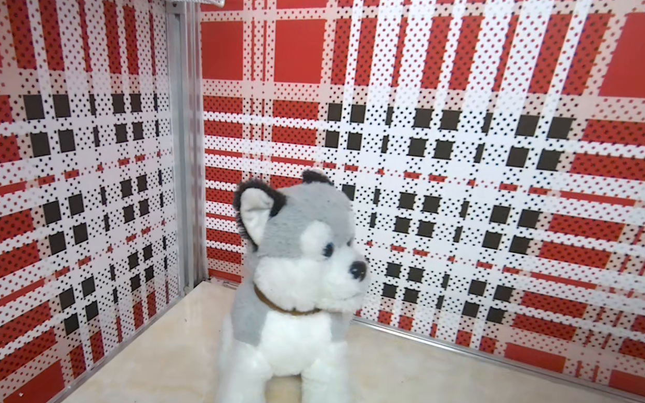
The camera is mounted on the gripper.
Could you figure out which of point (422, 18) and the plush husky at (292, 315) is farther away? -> point (422, 18)
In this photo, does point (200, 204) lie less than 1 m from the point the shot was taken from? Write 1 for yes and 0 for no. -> 1
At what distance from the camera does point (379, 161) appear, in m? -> about 0.501 m
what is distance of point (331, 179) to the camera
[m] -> about 0.522 m
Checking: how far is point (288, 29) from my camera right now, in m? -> about 0.478 m
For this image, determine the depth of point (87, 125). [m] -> about 0.370 m
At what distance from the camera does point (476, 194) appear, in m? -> about 0.489 m
